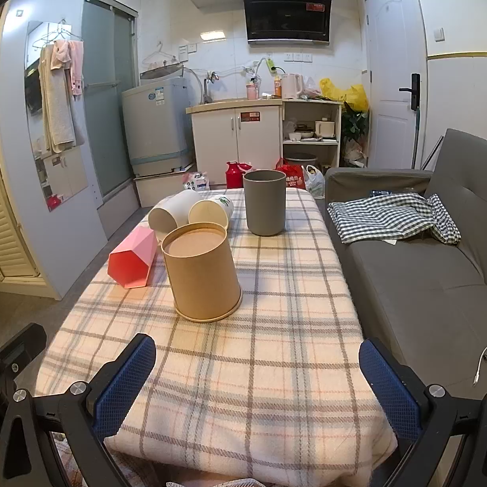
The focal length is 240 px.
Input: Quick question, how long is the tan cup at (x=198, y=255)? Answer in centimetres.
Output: 12.0 centimetres
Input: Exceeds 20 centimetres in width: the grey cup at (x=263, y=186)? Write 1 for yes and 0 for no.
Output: 0
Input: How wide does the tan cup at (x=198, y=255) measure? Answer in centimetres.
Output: 7.3 centimetres
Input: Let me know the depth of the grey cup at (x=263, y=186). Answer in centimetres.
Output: 36.4 centimetres
